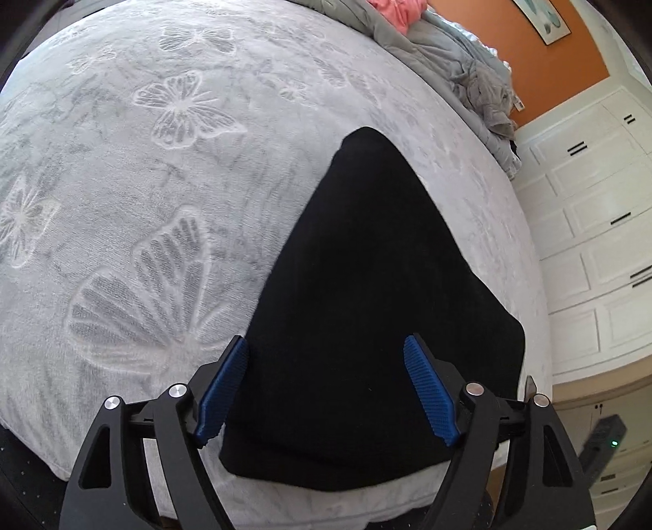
deeper object, the point at (x=265, y=416) vs the point at (x=450, y=422): the point at (x=265, y=416)
true distance the point at (x=211, y=460) to the point at (x=450, y=422): 0.12 m
range to the point at (x=211, y=460): 0.10 m
the point at (x=265, y=393) depth (from camera): 0.12 m
